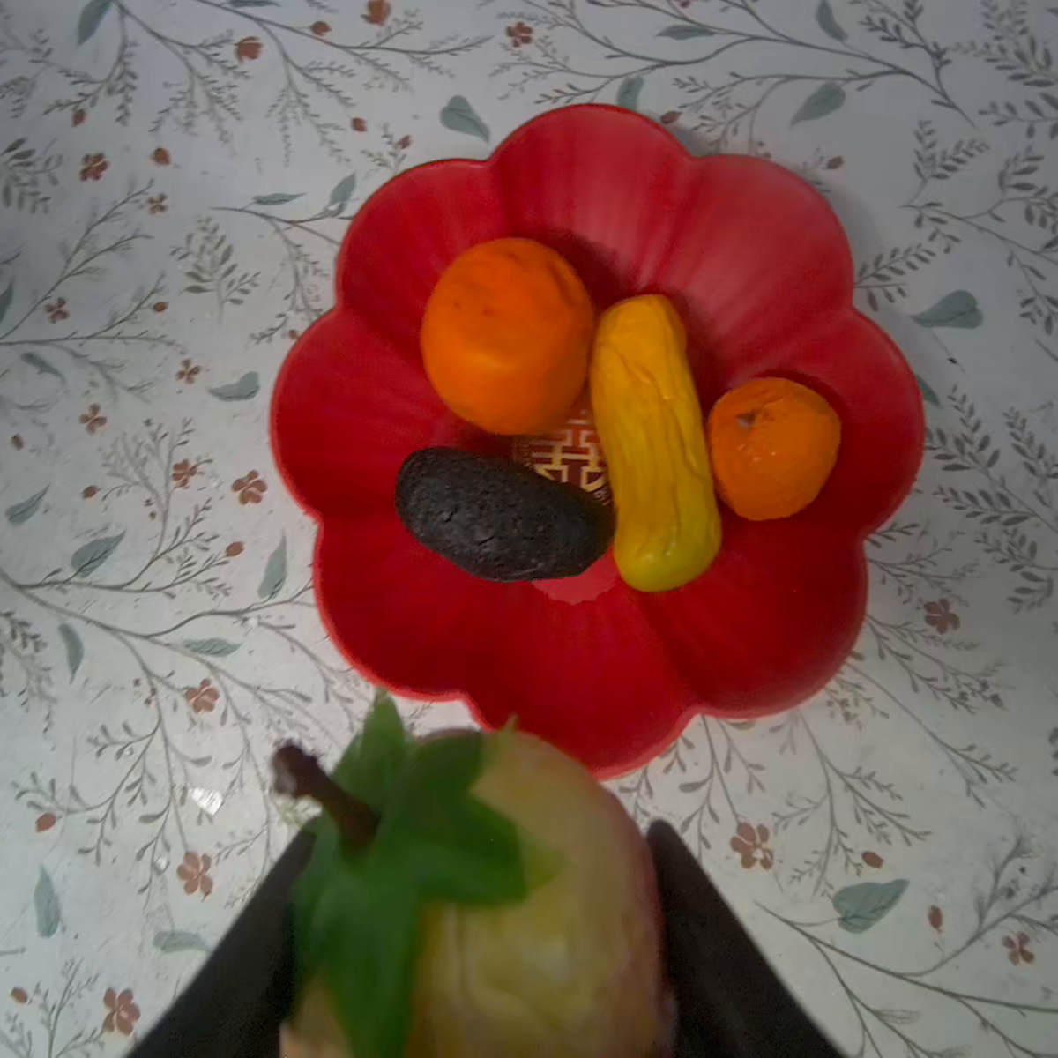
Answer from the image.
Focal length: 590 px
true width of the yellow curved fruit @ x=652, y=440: 1.7 inches
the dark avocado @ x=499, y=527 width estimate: 1.9 inches
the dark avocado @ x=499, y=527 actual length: 3.5 inches
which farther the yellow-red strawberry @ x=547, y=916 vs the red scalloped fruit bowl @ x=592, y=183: The red scalloped fruit bowl
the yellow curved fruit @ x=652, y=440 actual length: 4.5 inches
